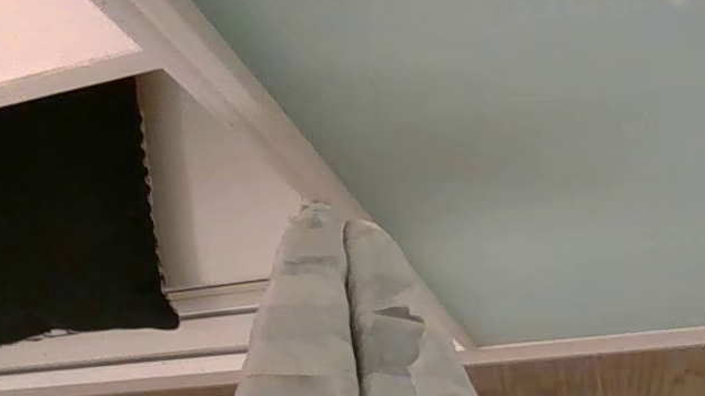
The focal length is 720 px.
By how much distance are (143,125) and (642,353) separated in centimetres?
58.2

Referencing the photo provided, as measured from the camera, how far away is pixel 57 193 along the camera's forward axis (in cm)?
73.8

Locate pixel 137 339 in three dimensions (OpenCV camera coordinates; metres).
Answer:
(-0.239, 0.157, 0.764)

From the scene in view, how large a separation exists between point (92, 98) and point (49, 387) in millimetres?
332

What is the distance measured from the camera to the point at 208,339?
74.9cm

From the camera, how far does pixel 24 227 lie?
0.735m

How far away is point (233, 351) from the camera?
73.8 centimetres

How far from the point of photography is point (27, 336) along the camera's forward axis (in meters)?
0.714

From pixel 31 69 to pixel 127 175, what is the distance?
1.387 feet

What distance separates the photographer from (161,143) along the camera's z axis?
0.816m

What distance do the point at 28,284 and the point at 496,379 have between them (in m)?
0.500

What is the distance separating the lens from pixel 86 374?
767mm

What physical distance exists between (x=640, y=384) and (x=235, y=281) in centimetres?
42.0

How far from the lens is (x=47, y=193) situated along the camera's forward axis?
2.426ft

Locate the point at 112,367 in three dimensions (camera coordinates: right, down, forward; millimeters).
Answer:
(-268, 189, 763)

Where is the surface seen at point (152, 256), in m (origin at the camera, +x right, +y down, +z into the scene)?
(-0.199, 0.058, 0.696)

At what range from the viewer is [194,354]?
0.748 m

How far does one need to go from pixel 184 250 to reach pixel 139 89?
199mm
